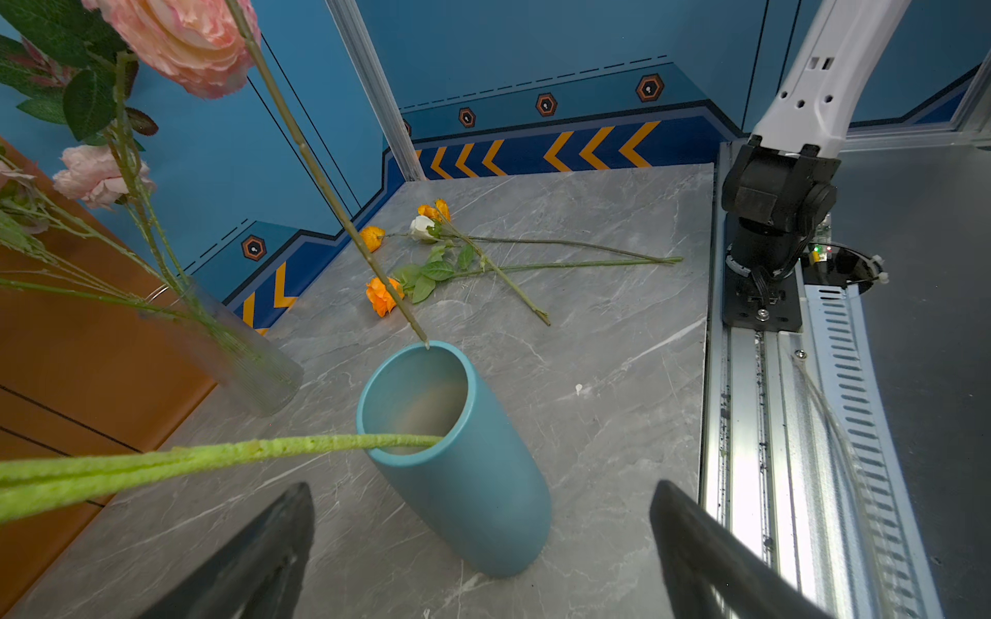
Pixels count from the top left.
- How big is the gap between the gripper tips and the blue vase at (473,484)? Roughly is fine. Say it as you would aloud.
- one hundred nine millimetres
